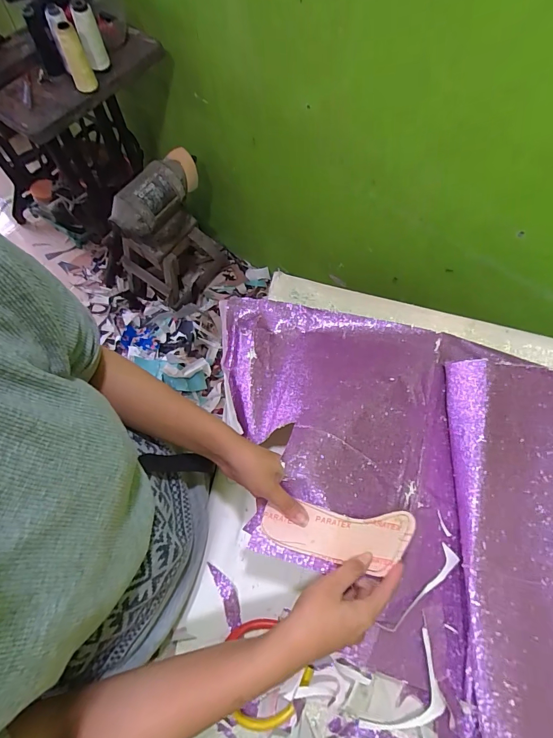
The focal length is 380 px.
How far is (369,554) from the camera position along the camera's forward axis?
15.99 inches

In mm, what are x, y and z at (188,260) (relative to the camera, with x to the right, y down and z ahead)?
(-373, -458, 1613)

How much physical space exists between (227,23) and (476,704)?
1.356 m

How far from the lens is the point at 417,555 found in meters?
0.473

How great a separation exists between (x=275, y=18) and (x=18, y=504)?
1065 millimetres

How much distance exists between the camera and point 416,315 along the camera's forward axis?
2.094ft

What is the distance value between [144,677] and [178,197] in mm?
1090

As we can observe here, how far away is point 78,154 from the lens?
1186mm

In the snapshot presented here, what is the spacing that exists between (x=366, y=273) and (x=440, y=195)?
1.034 feet

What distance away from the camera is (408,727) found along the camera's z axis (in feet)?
1.430

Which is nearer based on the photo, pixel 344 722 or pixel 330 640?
pixel 330 640

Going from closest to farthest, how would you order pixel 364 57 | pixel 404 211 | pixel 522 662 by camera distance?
1. pixel 522 662
2. pixel 364 57
3. pixel 404 211

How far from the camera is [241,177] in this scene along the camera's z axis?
121.0 cm

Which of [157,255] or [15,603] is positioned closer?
[15,603]

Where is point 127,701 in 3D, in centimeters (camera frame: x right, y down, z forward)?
(-12.4, 27.5, 31.6)

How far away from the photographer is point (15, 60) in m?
0.871

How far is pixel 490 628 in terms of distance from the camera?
1.478ft

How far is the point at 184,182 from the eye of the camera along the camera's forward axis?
1090 mm

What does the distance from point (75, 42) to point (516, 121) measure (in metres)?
0.880

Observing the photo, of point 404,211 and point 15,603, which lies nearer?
point 15,603

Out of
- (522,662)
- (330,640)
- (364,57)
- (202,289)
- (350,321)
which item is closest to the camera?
(330,640)

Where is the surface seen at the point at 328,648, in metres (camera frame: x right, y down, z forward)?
(0.047, 0.252, 0.344)

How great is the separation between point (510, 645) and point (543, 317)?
2.292ft
